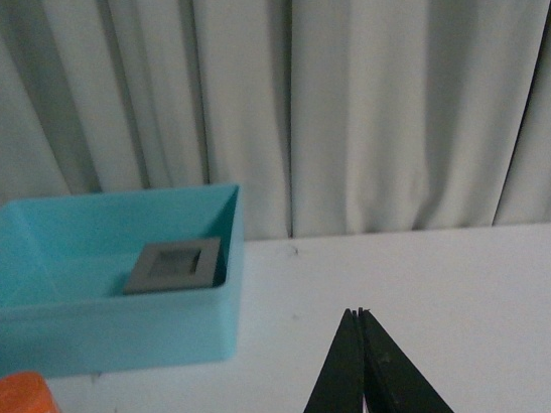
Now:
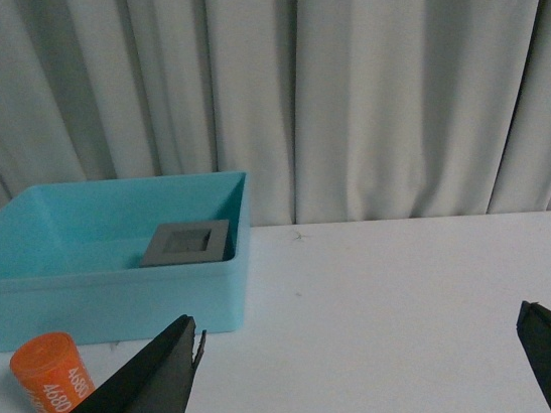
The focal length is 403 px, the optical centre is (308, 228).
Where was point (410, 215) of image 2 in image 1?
[412, 227]
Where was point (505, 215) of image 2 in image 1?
[512, 226]
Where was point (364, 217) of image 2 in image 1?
[364, 229]
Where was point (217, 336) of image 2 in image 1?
[208, 366]
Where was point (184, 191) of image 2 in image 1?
[174, 205]
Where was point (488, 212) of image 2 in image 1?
[494, 223]
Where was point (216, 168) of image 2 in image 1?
[207, 178]
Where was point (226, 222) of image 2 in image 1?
[217, 240]
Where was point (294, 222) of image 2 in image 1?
[290, 235]
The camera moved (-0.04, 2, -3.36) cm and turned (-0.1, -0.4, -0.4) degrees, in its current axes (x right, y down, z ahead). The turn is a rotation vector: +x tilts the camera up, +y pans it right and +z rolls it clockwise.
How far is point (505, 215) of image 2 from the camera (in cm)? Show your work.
Same point in image 1: (512, 226)
Lens distortion: small
Corrected for the turn = (512, 226) rotated by (0.1, 0.4, 0.4) degrees = (516, 227)
Parallax in y = 227 - 215 = 12 px
Pixels from centre = 227 - 228 = -1 px
Depth = (focal length × move down - pixels from centre × move ahead) / parallax = (403 × 2 - (-1) × (-3.36)) / 12 = (806 - 3.36) / 12 = 802.64 / 12 = 66.9 cm
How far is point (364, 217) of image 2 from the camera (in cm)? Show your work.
Same point in image 1: (364, 229)
Lens distortion: small
Corrected for the turn = (364, 229) rotated by (0.1, 0.4, 0.4) degrees = (367, 229)
Parallax in y = 229 - 217 = 12 px
Pixels from centre = 229 - 228 = 1 px
Depth = (focal length × move down - pixels from centre × move ahead) / parallax = (403 × 2 - 1 × (-3.36)) / 12 = (806 - (-3.36)) / 12 = 809.36 / 12 = 67.4 cm
